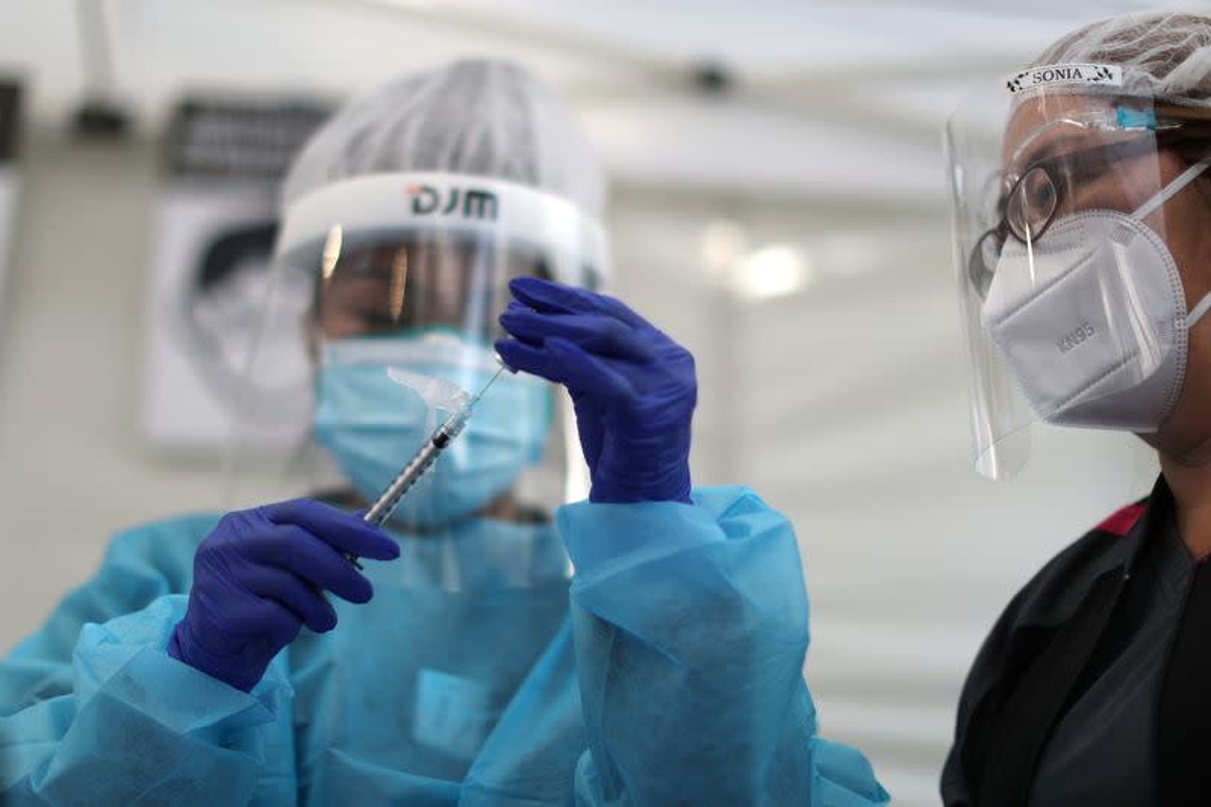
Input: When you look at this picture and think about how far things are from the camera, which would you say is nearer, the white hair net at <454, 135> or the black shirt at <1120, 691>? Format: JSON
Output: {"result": "black shirt"}
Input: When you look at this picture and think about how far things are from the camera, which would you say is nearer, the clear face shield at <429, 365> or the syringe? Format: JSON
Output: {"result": "syringe"}
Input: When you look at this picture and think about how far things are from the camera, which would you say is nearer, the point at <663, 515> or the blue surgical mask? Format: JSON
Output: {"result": "point at <663, 515>"}
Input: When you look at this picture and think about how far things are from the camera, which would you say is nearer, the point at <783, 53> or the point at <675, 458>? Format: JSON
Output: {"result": "point at <675, 458>"}
